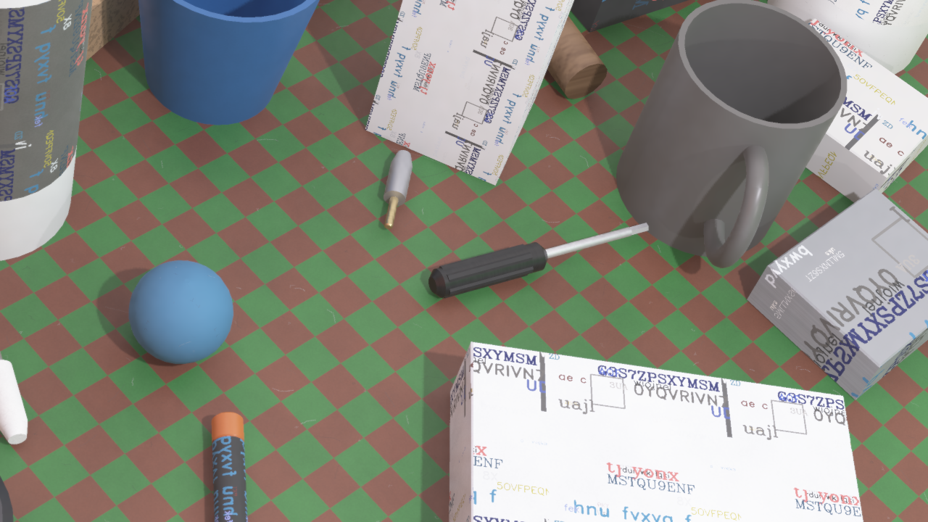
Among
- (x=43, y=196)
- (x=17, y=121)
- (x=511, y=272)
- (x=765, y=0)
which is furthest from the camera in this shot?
(x=765, y=0)

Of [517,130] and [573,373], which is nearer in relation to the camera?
[573,373]

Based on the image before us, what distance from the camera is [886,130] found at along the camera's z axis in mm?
896

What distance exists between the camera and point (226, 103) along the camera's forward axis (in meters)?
0.813

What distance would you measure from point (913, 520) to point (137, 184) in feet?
1.236

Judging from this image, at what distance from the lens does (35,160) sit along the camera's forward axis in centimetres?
71.1

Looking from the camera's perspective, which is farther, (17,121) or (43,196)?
(43,196)

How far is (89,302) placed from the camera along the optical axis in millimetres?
749

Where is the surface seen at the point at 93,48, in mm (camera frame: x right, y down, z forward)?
(-174, -100, 831)

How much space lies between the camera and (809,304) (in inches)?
31.90

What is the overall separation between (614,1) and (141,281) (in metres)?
0.321

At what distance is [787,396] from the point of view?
758 mm

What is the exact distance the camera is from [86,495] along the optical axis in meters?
0.693

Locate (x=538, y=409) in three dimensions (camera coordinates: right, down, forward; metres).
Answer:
(0.030, 0.061, 0.722)

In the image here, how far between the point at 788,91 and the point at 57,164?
350mm

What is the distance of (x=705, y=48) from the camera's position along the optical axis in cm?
84.8

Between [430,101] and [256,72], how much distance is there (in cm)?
8.2
